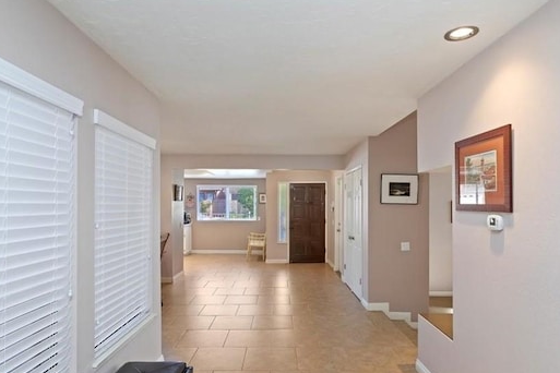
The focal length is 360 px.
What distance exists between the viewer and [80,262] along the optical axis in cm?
190

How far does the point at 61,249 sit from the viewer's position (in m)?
1.76

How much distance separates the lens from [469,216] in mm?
2300

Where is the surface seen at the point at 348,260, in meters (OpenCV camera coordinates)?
(1.25, 1.34, 6.42)

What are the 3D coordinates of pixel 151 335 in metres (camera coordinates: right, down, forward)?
(-1.06, 1.23, 2.94)

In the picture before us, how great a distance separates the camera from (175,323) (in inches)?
176

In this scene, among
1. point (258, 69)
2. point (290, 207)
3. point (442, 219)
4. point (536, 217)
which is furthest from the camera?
point (290, 207)

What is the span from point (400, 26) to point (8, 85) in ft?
5.84

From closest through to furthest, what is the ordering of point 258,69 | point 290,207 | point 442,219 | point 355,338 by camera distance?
point 258,69 < point 355,338 < point 442,219 < point 290,207

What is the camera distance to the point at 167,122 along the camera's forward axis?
4100 millimetres

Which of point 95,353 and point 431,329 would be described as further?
point 431,329

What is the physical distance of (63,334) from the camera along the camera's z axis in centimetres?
178

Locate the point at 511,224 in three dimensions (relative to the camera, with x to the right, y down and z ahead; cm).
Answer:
(124, 20, 188)

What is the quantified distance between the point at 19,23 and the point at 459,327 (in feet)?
9.74

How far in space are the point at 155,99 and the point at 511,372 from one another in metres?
3.13

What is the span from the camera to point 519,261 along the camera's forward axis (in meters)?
1.82

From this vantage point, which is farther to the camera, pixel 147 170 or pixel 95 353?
pixel 147 170

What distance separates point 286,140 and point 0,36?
4.09 meters

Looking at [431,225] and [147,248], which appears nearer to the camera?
[147,248]

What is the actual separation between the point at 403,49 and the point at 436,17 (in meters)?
0.37

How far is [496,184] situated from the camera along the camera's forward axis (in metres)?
1.99

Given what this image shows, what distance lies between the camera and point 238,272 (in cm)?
778

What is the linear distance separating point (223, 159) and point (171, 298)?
2627mm
